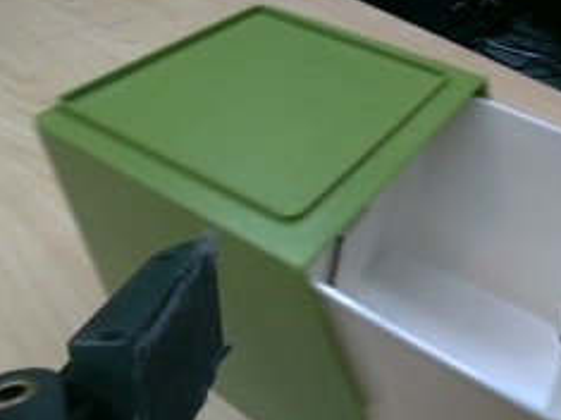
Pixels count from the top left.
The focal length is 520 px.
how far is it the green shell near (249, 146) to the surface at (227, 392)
The distance from the green shell near (249, 146) to the surface at (227, 392) is 0.121m.
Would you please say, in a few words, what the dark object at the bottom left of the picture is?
Probably a black gripper finger
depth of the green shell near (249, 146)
The range from the camera to the green shell near (249, 146) is 0.184m.
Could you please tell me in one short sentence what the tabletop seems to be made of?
It seems to be made of wood or a wood-effect laminate.
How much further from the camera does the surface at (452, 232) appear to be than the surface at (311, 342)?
From the viewpoint, the surface at (452, 232) is farther than the surface at (311, 342) by approximately 0.116m.
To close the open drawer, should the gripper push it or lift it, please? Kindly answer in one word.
Push
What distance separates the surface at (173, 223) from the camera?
Measured from the camera, the surface at (173, 223) is 0.177m away.
